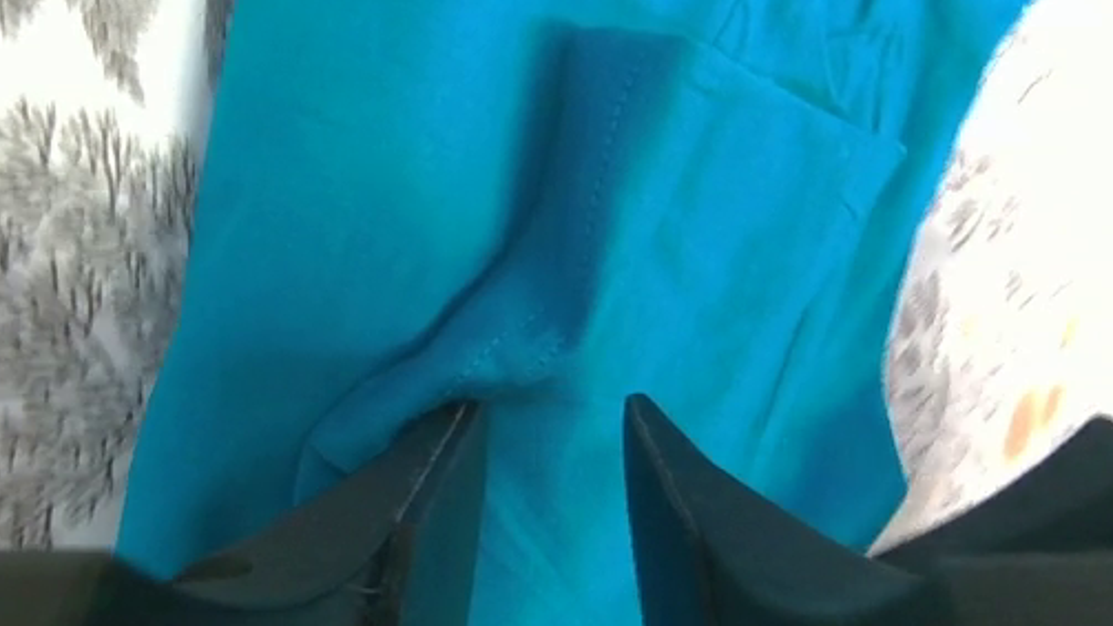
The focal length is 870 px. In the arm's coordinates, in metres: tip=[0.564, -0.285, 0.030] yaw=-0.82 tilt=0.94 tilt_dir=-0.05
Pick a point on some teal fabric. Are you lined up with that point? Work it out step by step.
Teal fabric: pixel (607, 54)
Where the gripper would land if lowered straight down: (530, 403)
Error right in the picture ≈ 0.018 m
Error up in the picture ≈ 0.059 m
Picture right, in the arm's axes = (cos(yaw), sin(yaw)) = (cos(-0.82), sin(-0.82)) = (0.682, -0.731)
Picture up, in the arm's axes = (-sin(yaw), cos(yaw)) = (0.731, 0.682)
Move = error right * picture right + error up * picture up = 0.018 * (0.682, -0.731) + 0.059 * (0.731, 0.682) = (0.055, 0.027) m
Goal = tip + move = (0.564, -0.285) + (0.055, 0.027) = (0.619, -0.258) m
Distance to move = sqrt(0.055^2 + 0.027^2) = 0.061 m
Lined up (within 0.02 m)? 0.061 >= 0.02, so no
